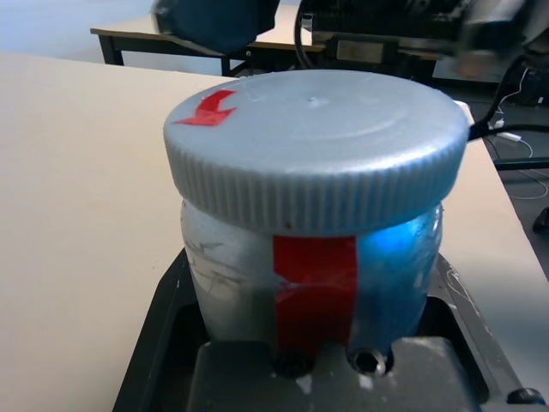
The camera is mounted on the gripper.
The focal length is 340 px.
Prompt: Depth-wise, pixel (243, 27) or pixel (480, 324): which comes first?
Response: pixel (480, 324)

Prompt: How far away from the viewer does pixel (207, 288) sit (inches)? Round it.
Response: It's roughly 3 inches from the lens.

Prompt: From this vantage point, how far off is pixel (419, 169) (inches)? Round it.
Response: It's roughly 2 inches from the lens.

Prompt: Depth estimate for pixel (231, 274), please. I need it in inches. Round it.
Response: 3 inches from the camera.

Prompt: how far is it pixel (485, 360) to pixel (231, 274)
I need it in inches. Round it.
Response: approx 2 inches

